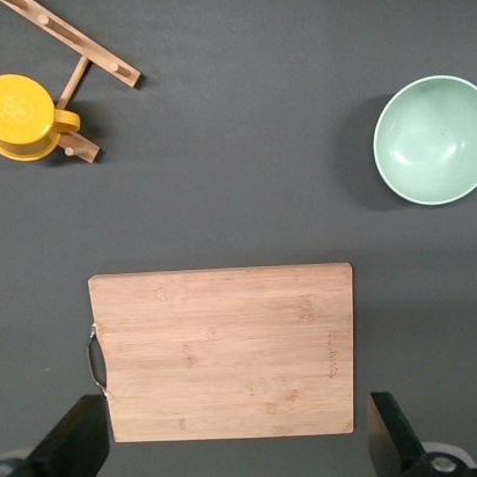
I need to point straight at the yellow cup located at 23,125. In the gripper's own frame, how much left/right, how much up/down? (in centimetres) 22.4 centimetres left, 16.0 centimetres up.
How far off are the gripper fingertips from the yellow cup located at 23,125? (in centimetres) Roughly 39.2 centimetres.
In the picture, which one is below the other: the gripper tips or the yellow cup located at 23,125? The gripper tips.
